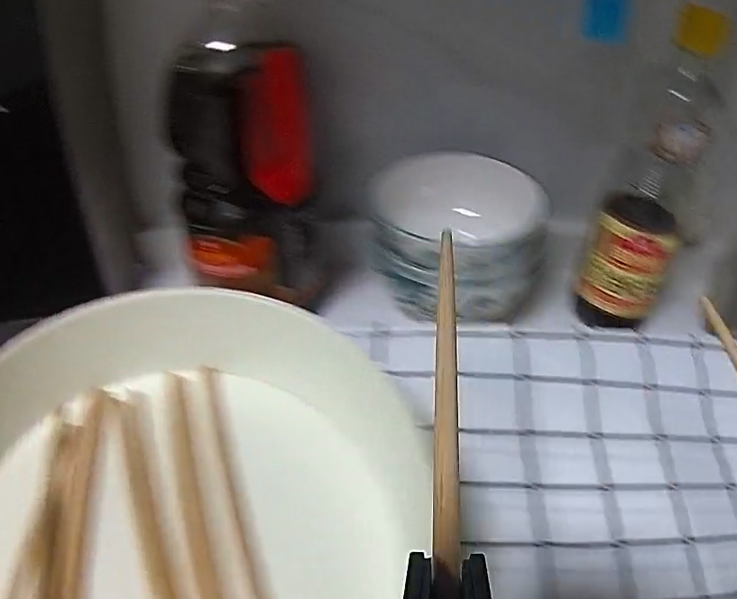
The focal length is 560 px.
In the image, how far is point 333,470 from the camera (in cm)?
28.0

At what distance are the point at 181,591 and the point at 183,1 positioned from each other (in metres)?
0.383

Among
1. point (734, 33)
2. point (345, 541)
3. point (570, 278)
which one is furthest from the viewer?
point (570, 278)

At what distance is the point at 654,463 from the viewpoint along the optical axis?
0.306 meters

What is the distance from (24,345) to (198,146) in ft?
0.510

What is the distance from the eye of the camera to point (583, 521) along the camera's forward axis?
0.276 m

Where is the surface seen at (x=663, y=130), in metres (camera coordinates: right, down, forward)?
(0.179, -0.118, 0.308)

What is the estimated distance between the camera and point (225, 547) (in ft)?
0.794

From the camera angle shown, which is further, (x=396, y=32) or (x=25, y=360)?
(x=396, y=32)

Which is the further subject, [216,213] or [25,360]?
[216,213]

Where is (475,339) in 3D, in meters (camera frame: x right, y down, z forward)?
(0.072, 0.027, 0.369)

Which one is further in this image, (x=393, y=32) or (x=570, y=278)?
(x=570, y=278)

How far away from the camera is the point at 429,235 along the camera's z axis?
1.140ft

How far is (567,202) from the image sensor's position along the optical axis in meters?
0.448

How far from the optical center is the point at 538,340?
36.8 centimetres

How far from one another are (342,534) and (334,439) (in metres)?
0.058

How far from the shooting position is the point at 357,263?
0.471 metres

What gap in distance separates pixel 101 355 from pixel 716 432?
16.33 inches

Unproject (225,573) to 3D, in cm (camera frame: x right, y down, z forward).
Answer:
(-7.1, 12.3, 23.1)

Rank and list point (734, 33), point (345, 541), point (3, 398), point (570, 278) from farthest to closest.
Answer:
point (570, 278) → point (734, 33) → point (3, 398) → point (345, 541)

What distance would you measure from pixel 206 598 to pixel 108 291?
269mm

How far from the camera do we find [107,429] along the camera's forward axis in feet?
0.983

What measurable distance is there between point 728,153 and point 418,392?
0.337 meters
